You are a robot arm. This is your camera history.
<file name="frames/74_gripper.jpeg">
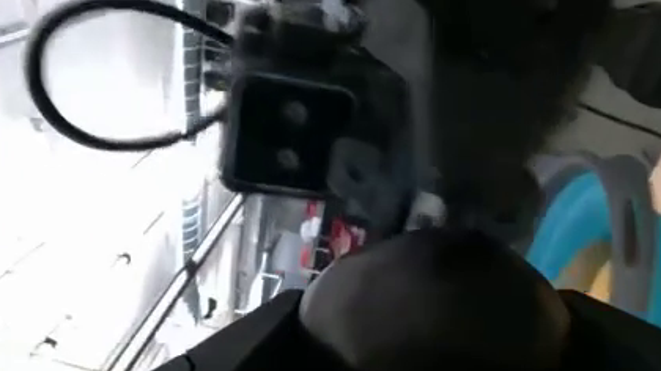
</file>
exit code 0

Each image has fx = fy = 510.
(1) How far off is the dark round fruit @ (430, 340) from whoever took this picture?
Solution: Approx. 0.08 m.
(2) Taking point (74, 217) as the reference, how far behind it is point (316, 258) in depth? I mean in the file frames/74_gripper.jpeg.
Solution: Approx. 1.89 m.
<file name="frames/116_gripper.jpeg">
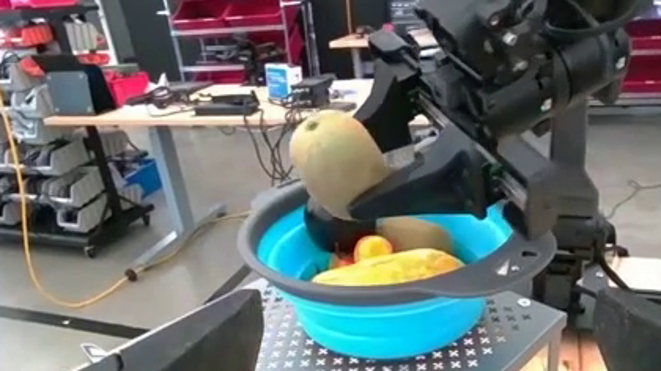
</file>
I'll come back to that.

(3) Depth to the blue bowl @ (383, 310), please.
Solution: Approx. 0.28 m.
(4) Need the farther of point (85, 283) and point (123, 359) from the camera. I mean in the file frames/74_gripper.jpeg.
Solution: Point (85, 283).
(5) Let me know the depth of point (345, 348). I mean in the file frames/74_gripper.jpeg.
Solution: Approx. 0.08 m.
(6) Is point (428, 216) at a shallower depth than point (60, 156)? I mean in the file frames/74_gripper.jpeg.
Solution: Yes.
